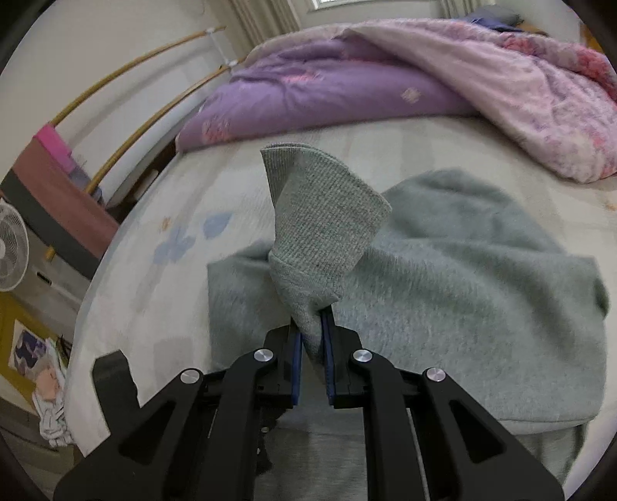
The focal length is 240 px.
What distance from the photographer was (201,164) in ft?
1.808

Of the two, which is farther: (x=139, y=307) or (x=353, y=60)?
(x=353, y=60)

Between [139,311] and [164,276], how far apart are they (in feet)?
0.255

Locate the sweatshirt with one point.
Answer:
(481,292)

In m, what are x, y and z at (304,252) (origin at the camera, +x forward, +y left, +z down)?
(0.104, 0.001, -0.001)

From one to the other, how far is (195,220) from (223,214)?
67mm

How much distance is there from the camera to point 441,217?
8.74 inches

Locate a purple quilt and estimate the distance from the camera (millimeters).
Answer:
[319, 100], 454 millimeters

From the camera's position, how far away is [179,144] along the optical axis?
638 millimetres

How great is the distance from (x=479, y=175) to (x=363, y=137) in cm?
24.4

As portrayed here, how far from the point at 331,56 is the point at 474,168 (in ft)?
1.970

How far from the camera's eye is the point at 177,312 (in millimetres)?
296

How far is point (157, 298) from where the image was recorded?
0.323 metres

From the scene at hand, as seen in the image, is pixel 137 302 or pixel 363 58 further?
pixel 363 58

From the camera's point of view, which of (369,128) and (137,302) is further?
(369,128)

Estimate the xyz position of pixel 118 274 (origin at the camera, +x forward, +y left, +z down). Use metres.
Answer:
(0.406, 0.429, 0.046)

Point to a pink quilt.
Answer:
(540, 103)

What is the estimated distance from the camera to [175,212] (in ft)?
1.483

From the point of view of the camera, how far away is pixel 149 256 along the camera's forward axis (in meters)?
0.398

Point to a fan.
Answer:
(12,251)

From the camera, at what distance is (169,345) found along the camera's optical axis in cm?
26.3
